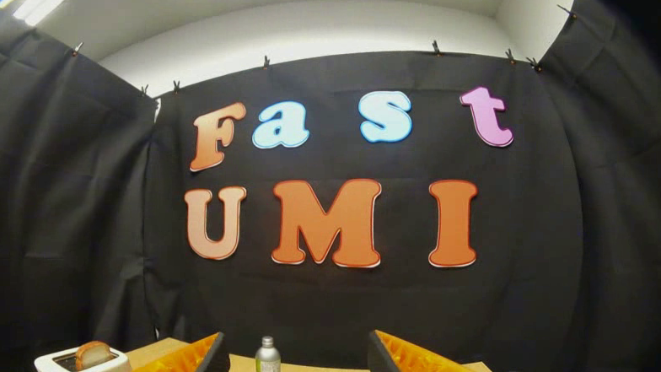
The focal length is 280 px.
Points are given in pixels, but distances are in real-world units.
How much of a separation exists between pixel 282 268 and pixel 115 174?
0.911 metres

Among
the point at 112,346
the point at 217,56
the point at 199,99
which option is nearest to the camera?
the point at 112,346

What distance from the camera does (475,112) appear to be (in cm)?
92.8

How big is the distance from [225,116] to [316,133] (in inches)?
17.80

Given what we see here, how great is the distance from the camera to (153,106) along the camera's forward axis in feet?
4.228

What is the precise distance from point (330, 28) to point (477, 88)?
0.974 metres

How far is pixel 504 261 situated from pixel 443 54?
100.3cm

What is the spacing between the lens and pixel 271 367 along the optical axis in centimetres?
50.1

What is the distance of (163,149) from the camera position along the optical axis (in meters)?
1.189

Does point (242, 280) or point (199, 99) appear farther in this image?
point (199, 99)

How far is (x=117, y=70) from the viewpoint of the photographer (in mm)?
1784

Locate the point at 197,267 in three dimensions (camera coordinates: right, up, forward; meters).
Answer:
(-0.531, -0.366, 0.971)

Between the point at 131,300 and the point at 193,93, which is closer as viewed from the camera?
the point at 131,300

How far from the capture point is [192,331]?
93.0 cm

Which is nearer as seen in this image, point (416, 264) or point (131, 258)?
point (416, 264)

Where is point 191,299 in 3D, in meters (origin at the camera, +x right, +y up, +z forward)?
(-0.580, -0.536, 0.962)

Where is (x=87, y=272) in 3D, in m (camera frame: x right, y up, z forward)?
(-0.973, -0.361, 0.735)

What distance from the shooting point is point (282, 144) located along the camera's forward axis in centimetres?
102.7

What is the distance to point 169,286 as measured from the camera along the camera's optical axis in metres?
0.998

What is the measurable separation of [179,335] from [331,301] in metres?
0.771

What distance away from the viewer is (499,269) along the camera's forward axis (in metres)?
0.740

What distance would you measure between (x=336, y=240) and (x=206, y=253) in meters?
0.528

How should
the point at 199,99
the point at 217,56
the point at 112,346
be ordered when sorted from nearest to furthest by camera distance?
the point at 112,346 < the point at 199,99 < the point at 217,56
